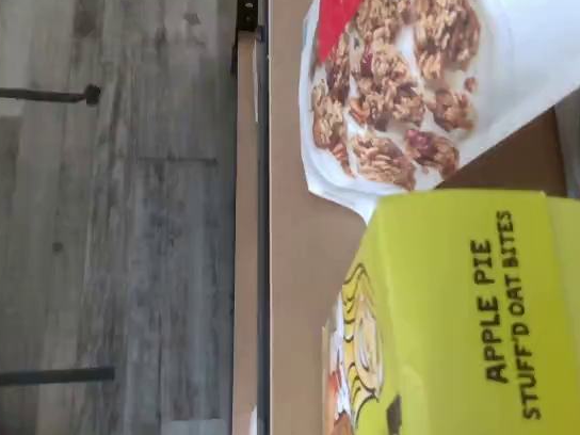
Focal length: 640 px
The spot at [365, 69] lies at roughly 23.6 cm from the camera.
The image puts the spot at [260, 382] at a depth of 30.1 cm.
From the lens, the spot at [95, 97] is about 111.5 cm away.
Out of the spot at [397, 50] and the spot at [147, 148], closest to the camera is the spot at [397, 50].
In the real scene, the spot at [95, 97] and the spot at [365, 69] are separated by 95.9 cm, point to point.
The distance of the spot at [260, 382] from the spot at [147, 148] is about 84.2 cm.
